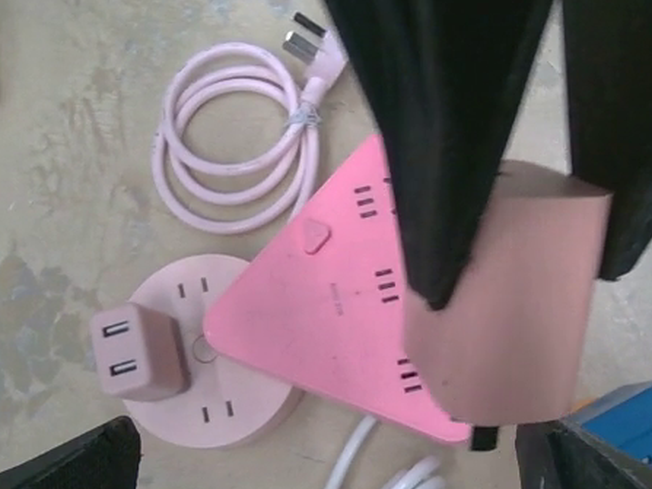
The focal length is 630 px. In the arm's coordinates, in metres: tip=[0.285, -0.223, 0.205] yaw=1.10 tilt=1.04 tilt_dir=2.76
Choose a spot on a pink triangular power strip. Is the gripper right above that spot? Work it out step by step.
Pink triangular power strip: at (307, 318)
Where the gripper would land: (404, 438)
Offset right in the image ≈ -0.039 m
Offset up in the image ≈ 0.052 m
Image right, in the arm's axes = (cos(yaw), sin(yaw)) = (cos(1.10), sin(1.10)) = (0.454, 0.891)
Image up, in the arm's axes = (-sin(yaw), cos(yaw)) = (-0.891, 0.454)
Move = offset right * image right + offset up * image up = -0.039 * (0.454, 0.891) + 0.052 * (-0.891, 0.454) = (-0.064, -0.011) m
Target = tip + move = (0.285, -0.223) + (-0.064, -0.011) = (0.221, -0.234) m
Distance to move = sqrt((-0.064)^2 + (-0.011)^2) = 0.065 m
Lined up (within 0.02 m)? 0.065 >= 0.02, so no
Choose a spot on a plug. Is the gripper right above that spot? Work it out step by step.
Plug: at (134, 333)
Where the gripper would land: (404, 438)
Offset right in the image ≈ -0.113 m
Offset up in the image ≈ 0.043 m
Image right, in the arm's axes = (cos(yaw), sin(yaw)) = (cos(1.10), sin(1.10)) = (0.454, 0.891)
Image up, in the arm's axes = (-sin(yaw), cos(yaw)) = (-0.891, 0.454)
Move = offset right * image right + offset up * image up = -0.113 * (0.454, 0.891) + 0.043 * (-0.891, 0.454) = (-0.090, -0.081) m
Target = tip + move = (0.285, -0.223) + (-0.090, -0.081) = (0.195, -0.304) m
Distance to move = sqrt((-0.090)^2 + (-0.081)^2) = 0.121 m
Lined up (within 0.02 m)? 0.121 >= 0.02, so no
